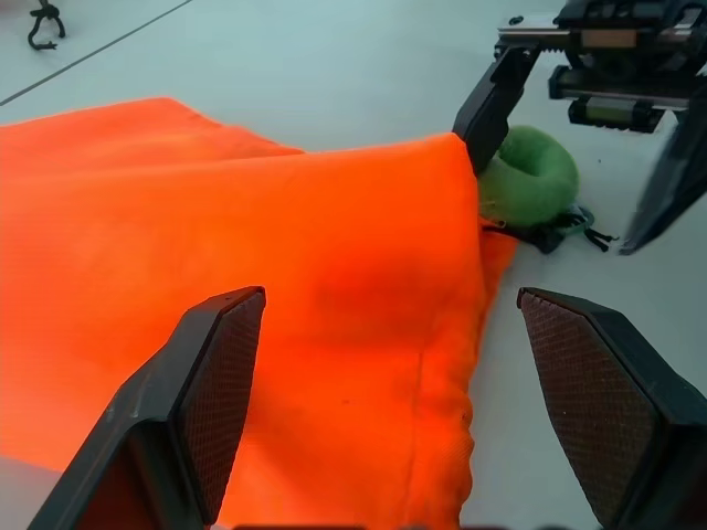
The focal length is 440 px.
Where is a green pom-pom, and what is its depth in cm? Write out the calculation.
Pixel: (528, 182)
Endpoints: (492, 160), (565, 207)
Span in the image = sqrt((565 - 492)^2 + (207 - 160)^2) = 87 px
Actual span ≈ 4.1 cm
Depth = focal length * actual span / span in the image = 440 * 4.1 / 87 = 20.7 cm
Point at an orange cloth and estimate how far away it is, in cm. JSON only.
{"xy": [367, 409], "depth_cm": 12.0}
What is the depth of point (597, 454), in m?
0.07
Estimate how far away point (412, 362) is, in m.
0.13
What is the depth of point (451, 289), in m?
0.13
